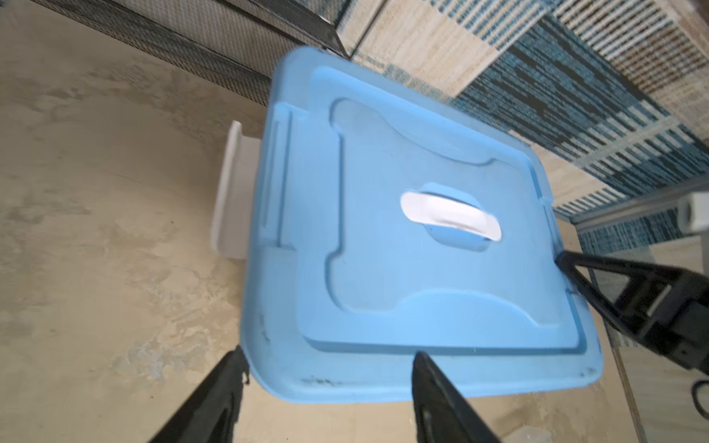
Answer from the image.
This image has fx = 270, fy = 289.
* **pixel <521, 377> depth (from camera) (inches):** 8.6
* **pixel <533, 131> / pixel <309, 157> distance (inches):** 20.2
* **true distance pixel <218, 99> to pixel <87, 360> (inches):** 12.2
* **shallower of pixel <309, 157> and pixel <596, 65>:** pixel <309, 157>
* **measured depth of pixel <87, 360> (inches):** 8.6
